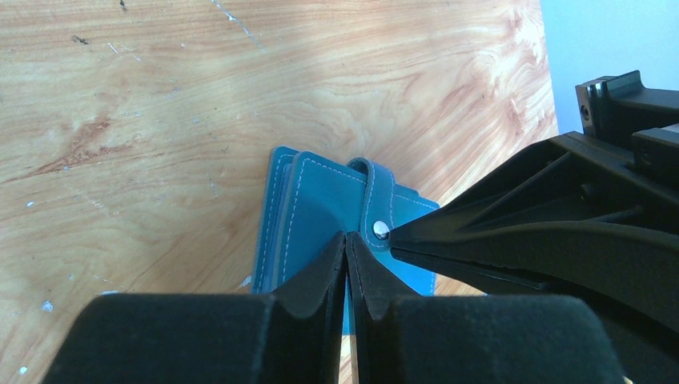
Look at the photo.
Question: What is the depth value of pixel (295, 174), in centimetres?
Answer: around 13.3 centimetres

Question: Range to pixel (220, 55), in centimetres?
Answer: around 12.9 centimetres

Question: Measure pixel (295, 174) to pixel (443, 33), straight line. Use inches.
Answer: around 7.3 inches

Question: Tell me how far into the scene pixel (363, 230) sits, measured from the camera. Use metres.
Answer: around 0.158 metres

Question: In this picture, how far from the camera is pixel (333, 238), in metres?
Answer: around 0.138 metres

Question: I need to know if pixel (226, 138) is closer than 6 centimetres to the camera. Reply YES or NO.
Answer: NO

